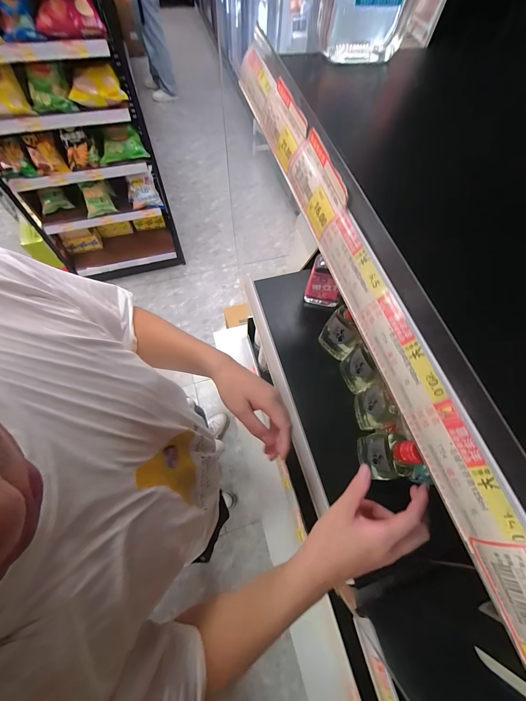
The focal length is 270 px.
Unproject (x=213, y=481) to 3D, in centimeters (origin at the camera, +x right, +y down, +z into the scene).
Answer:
(-9.1, 24.1, 50.8)

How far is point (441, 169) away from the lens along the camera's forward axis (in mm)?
387

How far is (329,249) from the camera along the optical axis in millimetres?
188

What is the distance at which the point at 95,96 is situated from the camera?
1154 millimetres

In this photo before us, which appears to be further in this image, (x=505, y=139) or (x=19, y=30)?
(x=19, y=30)

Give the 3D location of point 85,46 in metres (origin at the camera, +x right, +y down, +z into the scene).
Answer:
(-0.647, -1.107, 0.999)

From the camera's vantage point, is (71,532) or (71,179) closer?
(71,532)

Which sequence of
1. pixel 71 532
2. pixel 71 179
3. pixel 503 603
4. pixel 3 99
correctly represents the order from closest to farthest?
pixel 503 603 < pixel 71 532 < pixel 3 99 < pixel 71 179

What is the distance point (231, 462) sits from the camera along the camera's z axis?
154.7cm

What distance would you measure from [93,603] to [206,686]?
0.223 metres

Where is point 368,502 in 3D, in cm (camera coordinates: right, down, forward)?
(13.8, 19.8, 35.8)

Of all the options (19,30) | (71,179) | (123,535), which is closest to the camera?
(123,535)

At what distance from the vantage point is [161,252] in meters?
1.974

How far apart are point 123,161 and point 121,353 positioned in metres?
1.573

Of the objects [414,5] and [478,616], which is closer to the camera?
[414,5]

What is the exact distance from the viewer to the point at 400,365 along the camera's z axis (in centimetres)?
14.8

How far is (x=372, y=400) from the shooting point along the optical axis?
0.420 m

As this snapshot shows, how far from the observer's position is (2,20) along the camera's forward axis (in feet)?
2.999

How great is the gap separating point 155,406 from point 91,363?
0.093 m

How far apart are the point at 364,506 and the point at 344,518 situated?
0.054 meters

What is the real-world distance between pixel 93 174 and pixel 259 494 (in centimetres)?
185.9

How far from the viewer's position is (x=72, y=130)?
1232mm

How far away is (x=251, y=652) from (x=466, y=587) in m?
0.306
